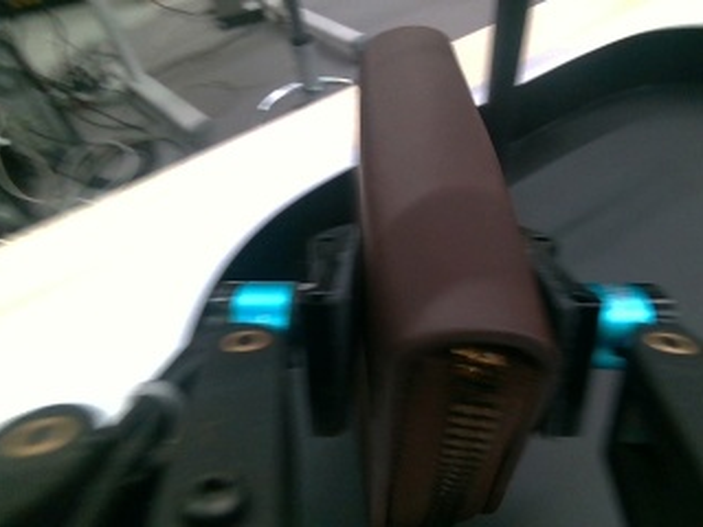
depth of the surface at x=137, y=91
around 145.8 centimetres
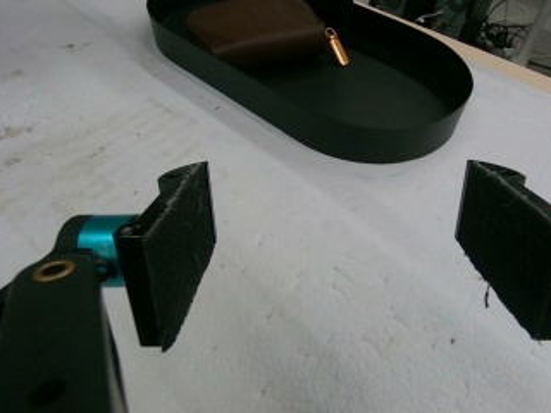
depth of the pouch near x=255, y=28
around 29.9 centimetres
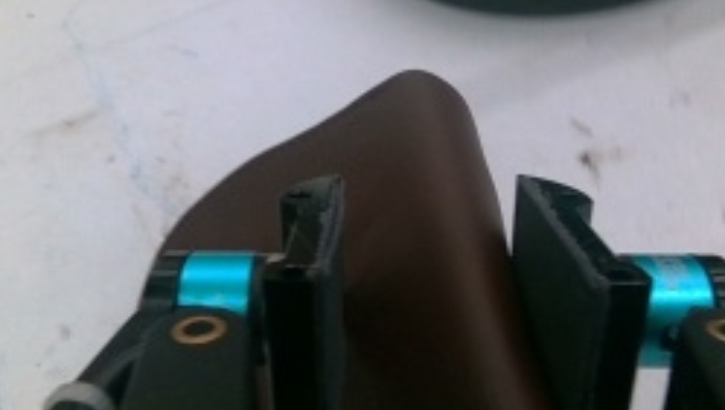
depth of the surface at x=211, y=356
around 6.7 centimetres
